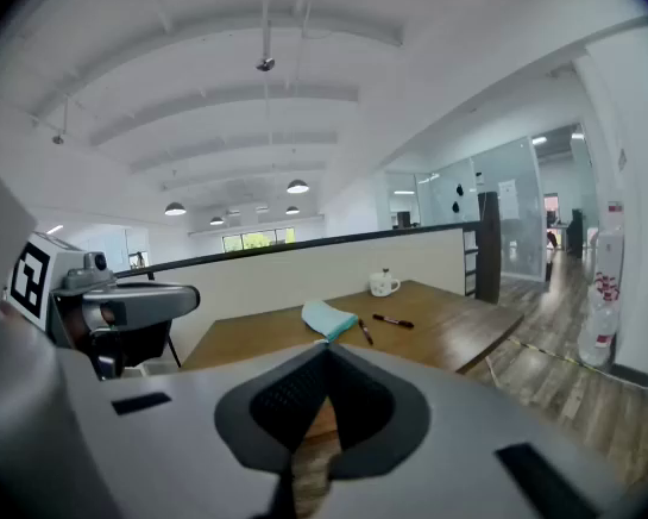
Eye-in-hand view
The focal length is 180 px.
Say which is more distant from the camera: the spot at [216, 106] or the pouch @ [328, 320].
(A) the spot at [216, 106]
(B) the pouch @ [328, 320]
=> (A) the spot at [216, 106]
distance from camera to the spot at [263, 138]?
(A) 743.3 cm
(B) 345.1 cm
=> (B) 345.1 cm
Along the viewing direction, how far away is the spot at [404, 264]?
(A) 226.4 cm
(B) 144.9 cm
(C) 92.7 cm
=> (C) 92.7 cm
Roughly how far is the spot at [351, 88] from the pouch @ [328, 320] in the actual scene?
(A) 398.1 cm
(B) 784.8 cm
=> (A) 398.1 cm
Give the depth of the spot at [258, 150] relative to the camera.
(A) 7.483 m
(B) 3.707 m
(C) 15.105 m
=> (B) 3.707 m
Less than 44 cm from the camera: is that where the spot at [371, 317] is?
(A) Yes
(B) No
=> (B) No
